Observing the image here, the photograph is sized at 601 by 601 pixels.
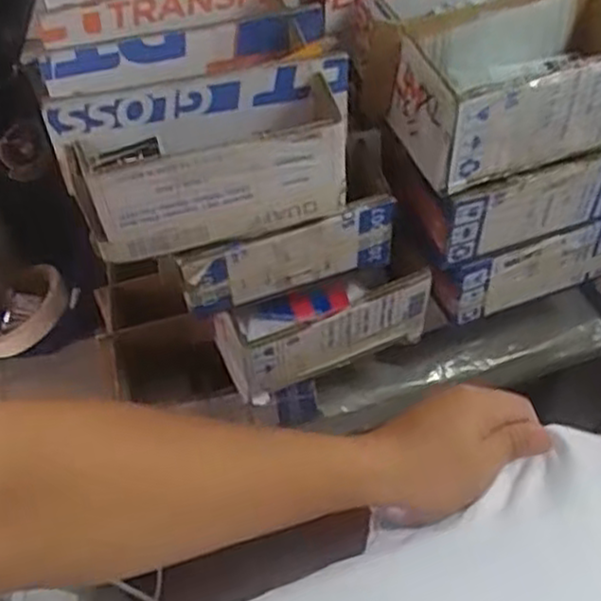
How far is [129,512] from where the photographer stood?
1.189ft

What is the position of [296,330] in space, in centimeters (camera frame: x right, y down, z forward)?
(-0.3, 2.1, 52.5)

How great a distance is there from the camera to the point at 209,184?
16.41 inches

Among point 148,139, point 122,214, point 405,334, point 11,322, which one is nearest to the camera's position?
point 122,214

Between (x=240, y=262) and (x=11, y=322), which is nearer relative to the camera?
(x=240, y=262)

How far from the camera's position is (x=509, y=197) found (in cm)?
50.3

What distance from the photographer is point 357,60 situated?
21.69 inches

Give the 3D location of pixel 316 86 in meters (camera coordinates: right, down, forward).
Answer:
(0.010, -0.133, 0.454)

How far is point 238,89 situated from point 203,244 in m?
0.10

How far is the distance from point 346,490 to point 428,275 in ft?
0.59

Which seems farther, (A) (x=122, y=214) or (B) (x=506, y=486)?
(B) (x=506, y=486)

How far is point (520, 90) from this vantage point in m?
0.43

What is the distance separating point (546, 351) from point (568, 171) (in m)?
0.23

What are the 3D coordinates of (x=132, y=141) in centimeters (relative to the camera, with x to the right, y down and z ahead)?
(-10.4, -9.9, 45.7)

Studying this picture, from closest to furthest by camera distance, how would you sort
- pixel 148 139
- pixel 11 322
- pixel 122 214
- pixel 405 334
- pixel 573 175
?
pixel 122 214, pixel 148 139, pixel 573 175, pixel 405 334, pixel 11 322

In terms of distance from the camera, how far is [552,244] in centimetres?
57.1

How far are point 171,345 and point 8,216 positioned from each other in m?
0.28

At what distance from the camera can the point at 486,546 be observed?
17.58 inches

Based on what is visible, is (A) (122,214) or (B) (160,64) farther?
(B) (160,64)

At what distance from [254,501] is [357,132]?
0.26 metres

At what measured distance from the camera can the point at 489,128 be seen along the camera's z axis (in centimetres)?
44.2

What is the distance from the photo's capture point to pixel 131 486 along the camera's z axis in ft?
1.18

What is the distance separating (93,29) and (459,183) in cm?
28.3
